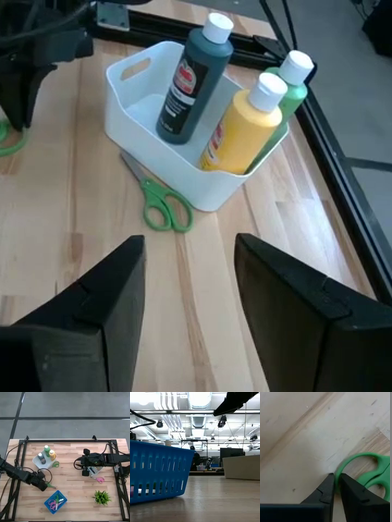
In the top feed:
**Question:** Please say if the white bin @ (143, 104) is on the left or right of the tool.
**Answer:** Left.

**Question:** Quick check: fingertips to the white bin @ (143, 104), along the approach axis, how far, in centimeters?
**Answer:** 40.3 centimeters.

